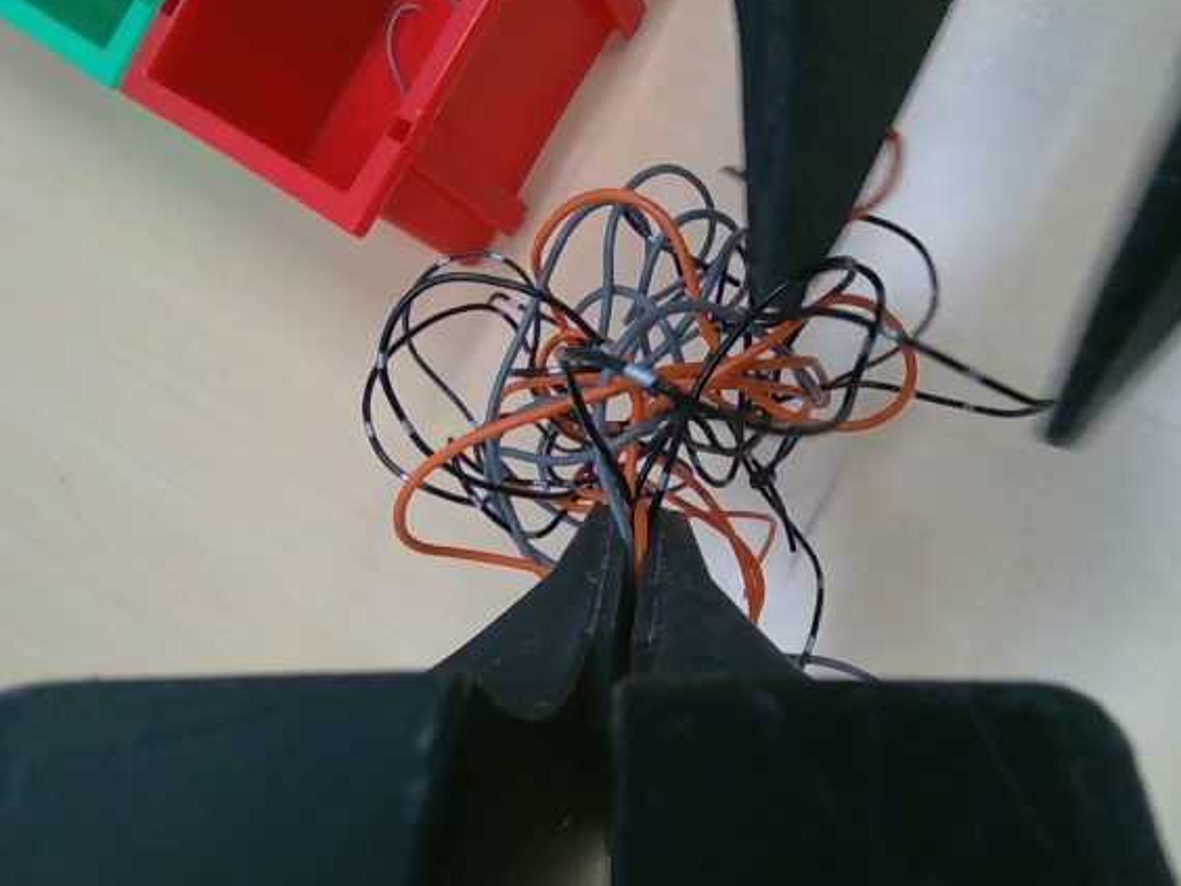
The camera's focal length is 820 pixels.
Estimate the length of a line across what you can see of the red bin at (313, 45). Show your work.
Real span ≈ 15.7 cm
Edge pixels: (124, 84), (578, 84)
Span in the image = 578 - 124 = 454 px
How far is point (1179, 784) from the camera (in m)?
0.244
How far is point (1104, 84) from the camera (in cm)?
26.9
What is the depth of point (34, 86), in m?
0.400
